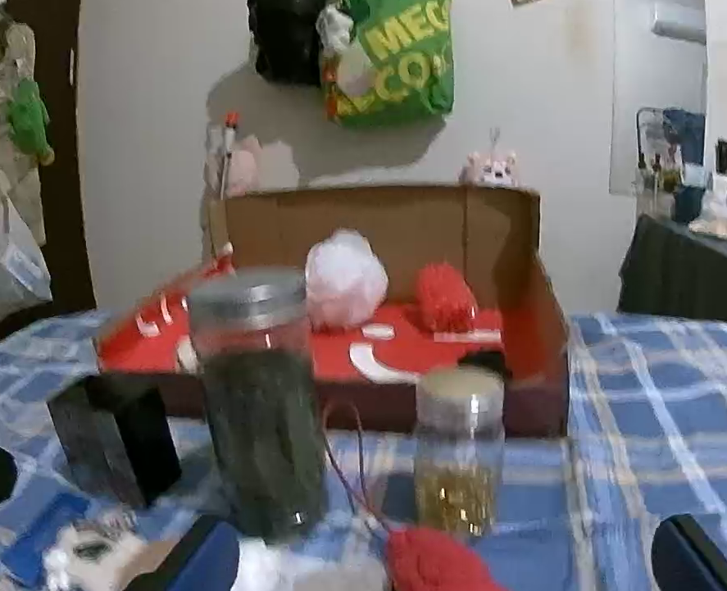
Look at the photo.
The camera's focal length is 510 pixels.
> Given pixel (277, 116) and pixel (411, 67), return the one closer to the camera.
The closer one is pixel (411, 67).
> Judge whether pixel (376, 324) lies more than 80 cm away from the camera. (Y/N)
N.
> Estimate the camera's range to pixel (484, 135). [cm]
About 130 cm from the camera.
> Please report how much more distance separates the camera from pixel (424, 152) than from pixel (714, 301). [cm]
My estimate is 57 cm.
> Find the depth of pixel (65, 92). [cm]
The depth is 143 cm.
